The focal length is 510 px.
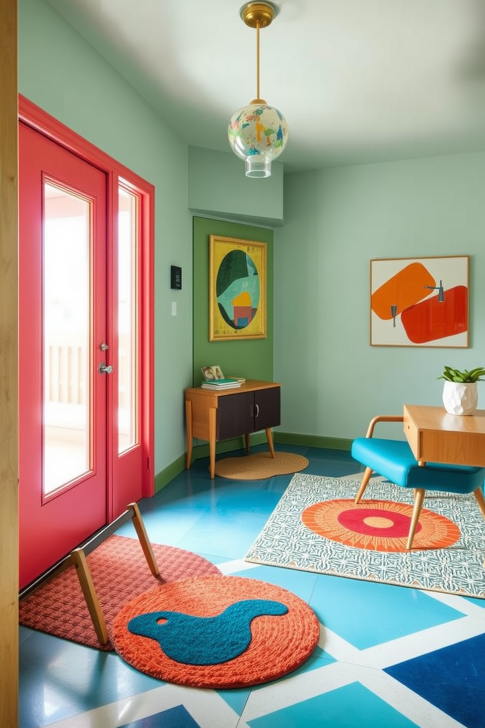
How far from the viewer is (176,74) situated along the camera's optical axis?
2943 millimetres

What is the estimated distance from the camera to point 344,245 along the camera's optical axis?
4704 millimetres

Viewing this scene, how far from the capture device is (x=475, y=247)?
433 centimetres

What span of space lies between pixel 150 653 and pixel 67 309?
1.60m

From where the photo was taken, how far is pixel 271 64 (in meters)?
2.83

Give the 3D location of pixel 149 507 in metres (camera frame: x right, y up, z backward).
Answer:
(-0.60, -0.92, -3.29)

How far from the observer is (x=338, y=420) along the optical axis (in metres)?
4.82

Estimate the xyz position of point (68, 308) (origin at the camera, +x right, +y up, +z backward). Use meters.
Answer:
(-0.88, 0.28, -2.57)

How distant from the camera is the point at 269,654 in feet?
5.93

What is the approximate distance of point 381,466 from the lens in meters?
2.91

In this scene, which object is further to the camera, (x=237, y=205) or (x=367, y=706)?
(x=237, y=205)

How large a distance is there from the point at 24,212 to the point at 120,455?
1539 mm

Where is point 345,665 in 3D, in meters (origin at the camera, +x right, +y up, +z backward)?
(0.36, -1.04, -1.77)

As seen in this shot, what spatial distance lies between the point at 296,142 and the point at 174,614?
138 inches

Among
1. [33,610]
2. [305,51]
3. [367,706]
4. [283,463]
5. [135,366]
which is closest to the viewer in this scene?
[367,706]

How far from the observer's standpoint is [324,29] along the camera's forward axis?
2.48 metres

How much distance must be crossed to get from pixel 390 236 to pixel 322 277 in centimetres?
70

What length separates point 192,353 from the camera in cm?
424

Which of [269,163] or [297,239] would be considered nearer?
[269,163]

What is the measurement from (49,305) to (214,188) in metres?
2.23

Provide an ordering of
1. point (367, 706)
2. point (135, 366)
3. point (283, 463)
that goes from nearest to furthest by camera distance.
point (367, 706) < point (135, 366) < point (283, 463)

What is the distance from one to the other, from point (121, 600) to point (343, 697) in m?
0.99

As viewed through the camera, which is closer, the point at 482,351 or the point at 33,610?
the point at 33,610
